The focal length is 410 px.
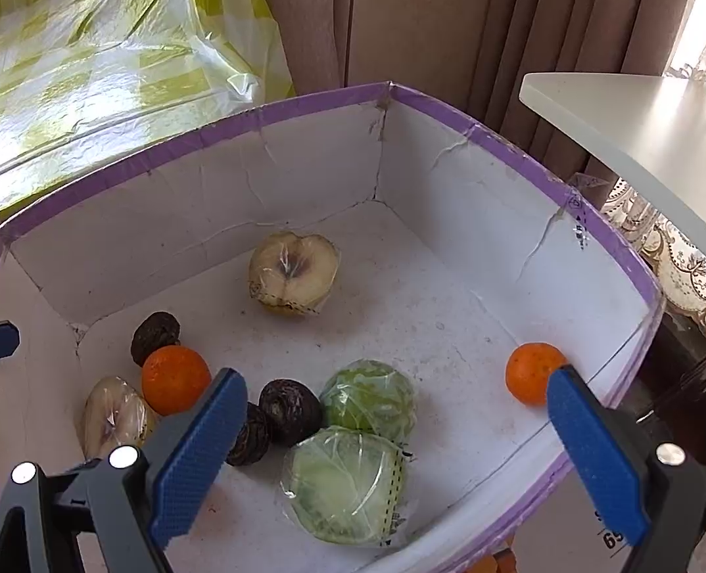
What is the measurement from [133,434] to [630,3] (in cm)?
73.7

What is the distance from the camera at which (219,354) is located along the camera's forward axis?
0.26 meters

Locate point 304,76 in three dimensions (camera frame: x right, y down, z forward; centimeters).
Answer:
(-7.2, -28.2, 49.7)

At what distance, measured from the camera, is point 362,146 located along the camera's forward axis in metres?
0.30

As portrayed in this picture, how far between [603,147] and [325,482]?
27.5 cm

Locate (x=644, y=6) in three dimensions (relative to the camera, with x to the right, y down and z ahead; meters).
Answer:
(0.411, -0.406, 0.366)

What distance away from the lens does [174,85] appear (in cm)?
28.1

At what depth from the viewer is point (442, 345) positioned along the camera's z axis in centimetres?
27.2

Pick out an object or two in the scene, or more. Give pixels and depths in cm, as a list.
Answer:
- wrapped green fruit (344, 485): 18.0 cm

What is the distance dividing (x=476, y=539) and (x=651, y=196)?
240mm

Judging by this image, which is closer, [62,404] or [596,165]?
[62,404]

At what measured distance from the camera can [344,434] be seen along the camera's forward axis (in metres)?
0.19

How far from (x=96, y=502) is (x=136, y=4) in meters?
0.52

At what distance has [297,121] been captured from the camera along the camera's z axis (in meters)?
0.26

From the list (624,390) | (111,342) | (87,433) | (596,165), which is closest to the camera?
(624,390)

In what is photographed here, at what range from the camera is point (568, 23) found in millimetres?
483

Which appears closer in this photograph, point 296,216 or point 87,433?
point 87,433

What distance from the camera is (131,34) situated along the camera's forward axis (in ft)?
1.19
